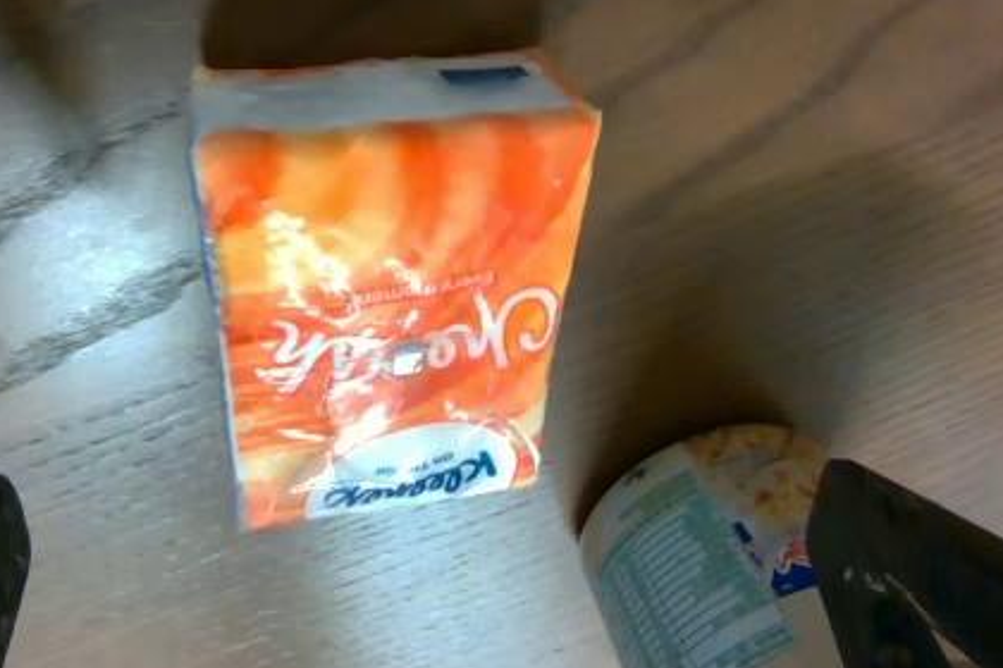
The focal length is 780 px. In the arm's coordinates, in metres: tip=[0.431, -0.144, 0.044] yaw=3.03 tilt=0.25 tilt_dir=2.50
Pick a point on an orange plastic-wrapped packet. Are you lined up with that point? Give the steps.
Orange plastic-wrapped packet: at (392, 172)
Going straight down, the gripper lands at: (373, 422)
Error right in the image ≈ 0.003 m
Error up in the image ≈ 0.039 m
Image right, in the arm's axes = (cos(yaw), sin(yaw)) = (cos(3.03), sin(3.03)) = (-0.994, 0.111)
Image up, in the arm's axes = (-sin(yaw), cos(yaw)) = (-0.111, -0.994)
Move = error right × image right + error up × image up = 0.003 × (-0.994, 0.111) + 0.039 × (-0.111, -0.994) = (-0.007, -0.038) m
Target = tip + move = (0.431, -0.144) + (-0.007, -0.038) = (0.424, -0.182) m
Length of the move = √((-0.007)² + (-0.038)²) = 0.039 m
Lined up (within 0.02 m)? 0.039 ≥ 0.02, so no
